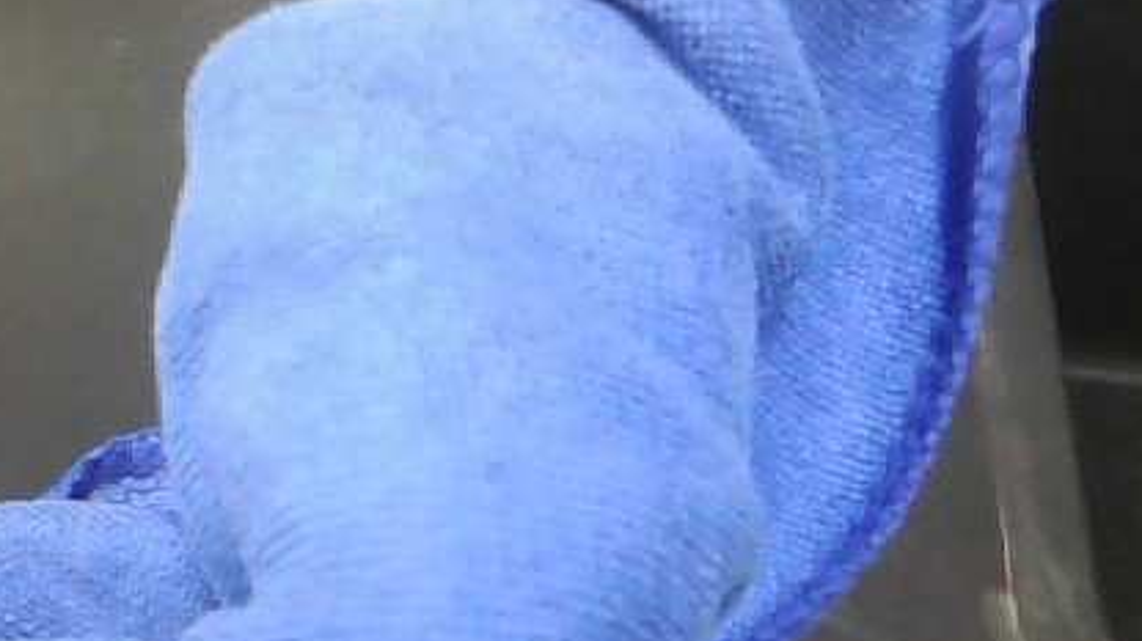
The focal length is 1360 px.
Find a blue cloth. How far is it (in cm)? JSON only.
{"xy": [579, 268], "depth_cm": 11.4}
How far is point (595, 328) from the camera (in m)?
0.112
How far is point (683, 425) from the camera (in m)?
0.111
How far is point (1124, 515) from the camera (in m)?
0.741
